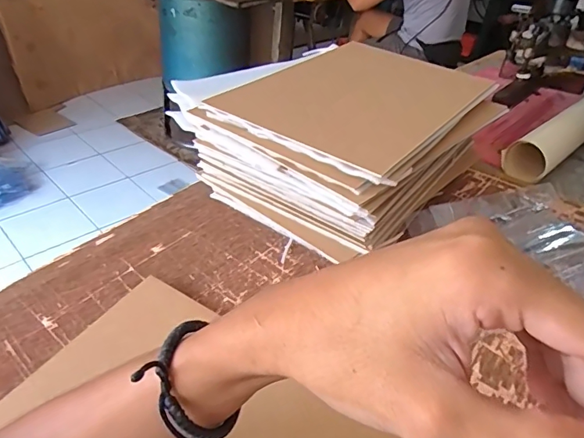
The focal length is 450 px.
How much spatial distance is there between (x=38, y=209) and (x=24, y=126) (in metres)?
0.80

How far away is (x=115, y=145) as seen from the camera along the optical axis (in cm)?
240.6

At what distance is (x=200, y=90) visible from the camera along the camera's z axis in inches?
23.43

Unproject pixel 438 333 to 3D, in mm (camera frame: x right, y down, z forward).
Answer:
(45, 35, 142)

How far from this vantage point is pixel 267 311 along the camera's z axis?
0.18 meters

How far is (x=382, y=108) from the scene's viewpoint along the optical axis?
687 millimetres

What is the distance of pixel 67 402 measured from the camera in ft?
0.80

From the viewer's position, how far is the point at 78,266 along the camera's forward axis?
19.77 inches

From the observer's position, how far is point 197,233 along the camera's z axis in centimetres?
55.9

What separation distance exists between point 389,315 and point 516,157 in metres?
0.66

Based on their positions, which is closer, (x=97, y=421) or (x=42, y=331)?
(x=97, y=421)

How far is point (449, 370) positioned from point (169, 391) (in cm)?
12.0

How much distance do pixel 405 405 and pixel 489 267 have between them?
50 millimetres

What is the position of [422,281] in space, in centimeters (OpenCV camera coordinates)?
(4.2, 2.0, 14.4)

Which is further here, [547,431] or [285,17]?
[285,17]

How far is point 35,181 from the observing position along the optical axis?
79.39 inches

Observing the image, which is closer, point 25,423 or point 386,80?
point 25,423

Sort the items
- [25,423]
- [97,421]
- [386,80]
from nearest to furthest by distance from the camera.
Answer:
[97,421] → [25,423] → [386,80]

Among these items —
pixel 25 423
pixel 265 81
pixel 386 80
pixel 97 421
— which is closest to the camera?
pixel 97 421

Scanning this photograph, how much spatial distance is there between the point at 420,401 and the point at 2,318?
44.8 cm

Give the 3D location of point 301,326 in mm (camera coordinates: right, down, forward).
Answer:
(3, 39, 167)

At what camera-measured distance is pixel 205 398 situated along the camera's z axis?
200 millimetres

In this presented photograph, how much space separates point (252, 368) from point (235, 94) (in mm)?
429
